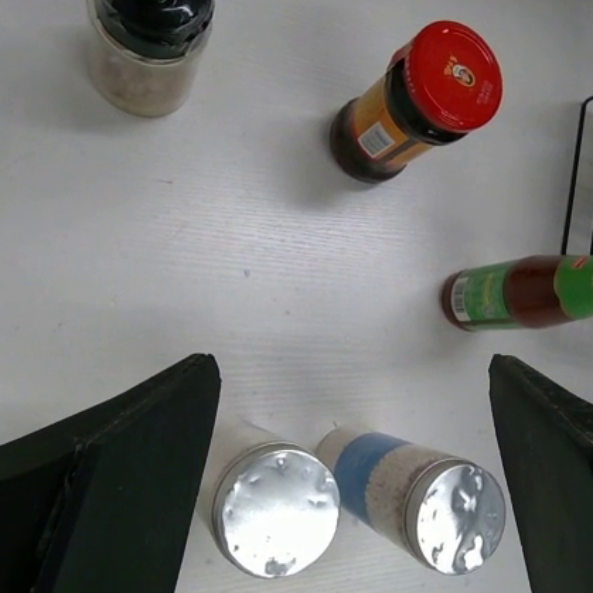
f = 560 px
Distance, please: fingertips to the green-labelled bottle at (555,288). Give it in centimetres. 23.6 centimetres
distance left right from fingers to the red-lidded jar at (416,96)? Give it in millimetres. right by 30 millimetres
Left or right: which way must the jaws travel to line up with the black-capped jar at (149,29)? left
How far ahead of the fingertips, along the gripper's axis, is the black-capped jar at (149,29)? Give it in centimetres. 20.0 centimetres
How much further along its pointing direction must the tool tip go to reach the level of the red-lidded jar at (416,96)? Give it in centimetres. 20.8 centimetres
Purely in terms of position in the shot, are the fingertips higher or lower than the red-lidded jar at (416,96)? lower
